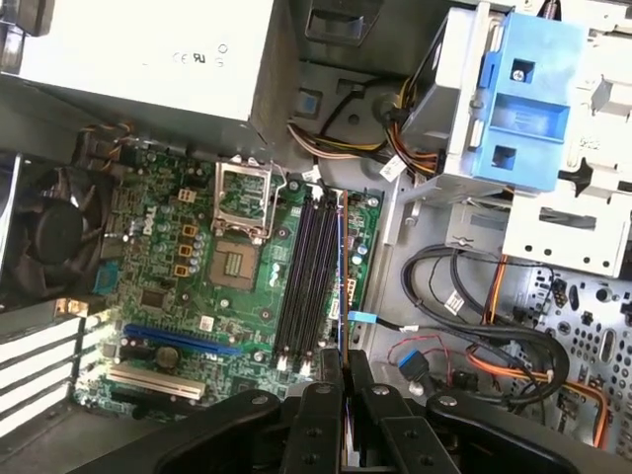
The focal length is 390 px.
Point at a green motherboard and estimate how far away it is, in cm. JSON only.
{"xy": [196, 280], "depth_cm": 35.6}
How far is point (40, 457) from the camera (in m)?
0.293
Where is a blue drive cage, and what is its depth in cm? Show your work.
Location: (527, 76)
Opposite edges: (480, 92), (569, 111)
Apparent size = √((569 − 480)² + (111 − 92)²) = 91 px
Physical size ≈ 4.4 cm
Depth = focal length × physical size / apparent size = 390 × 4.4 / 91 = 18.9 cm
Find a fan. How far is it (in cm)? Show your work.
Location: (62, 207)
Opposite edges: (43, 299), (70, 168)
Apparent size = √((70 − 43)² + (299 − 168)²) = 134 px
Physical size ≈ 8.9 cm
Depth = focal length × physical size / apparent size = 390 × 8.9 / 134 = 25.9 cm
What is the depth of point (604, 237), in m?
0.199
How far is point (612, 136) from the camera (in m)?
0.199
